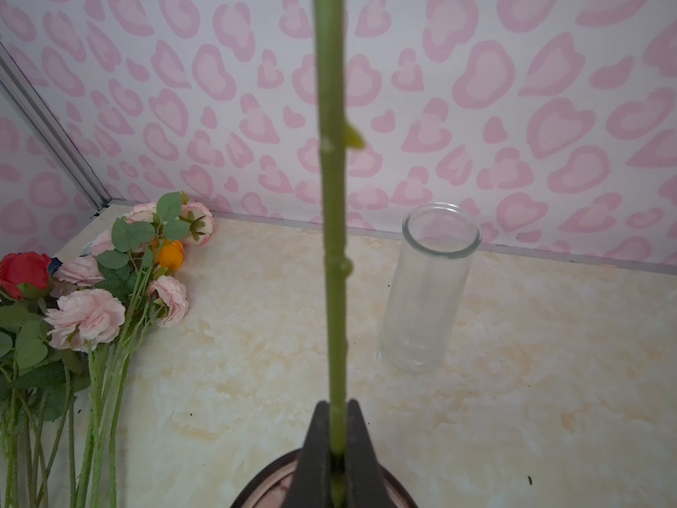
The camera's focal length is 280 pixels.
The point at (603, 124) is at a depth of 368 mm.
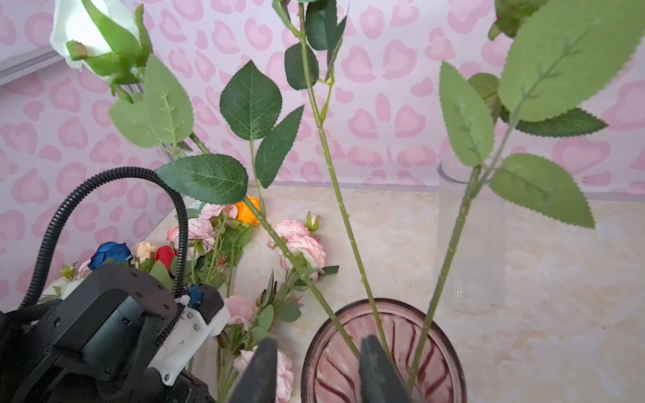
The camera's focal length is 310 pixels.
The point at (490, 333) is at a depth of 403 mm.
